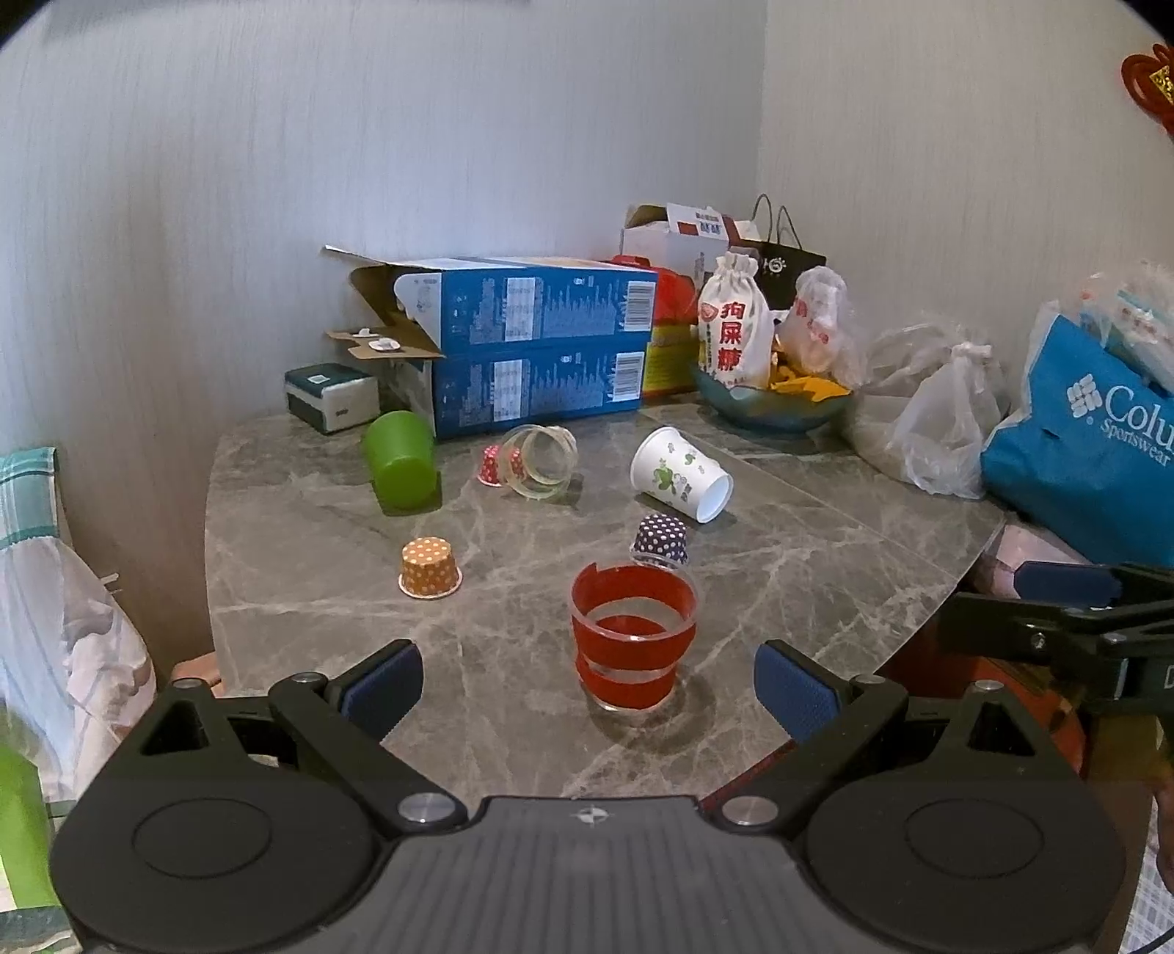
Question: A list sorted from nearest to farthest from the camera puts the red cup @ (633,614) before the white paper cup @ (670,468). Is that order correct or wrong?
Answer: Correct

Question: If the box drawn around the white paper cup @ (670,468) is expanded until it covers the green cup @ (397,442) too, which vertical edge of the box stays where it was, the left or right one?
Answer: Right

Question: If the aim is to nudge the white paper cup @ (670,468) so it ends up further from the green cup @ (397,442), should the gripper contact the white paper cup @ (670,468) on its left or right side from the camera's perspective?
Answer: Left

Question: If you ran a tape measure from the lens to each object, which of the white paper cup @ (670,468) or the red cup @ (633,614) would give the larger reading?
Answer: The white paper cup

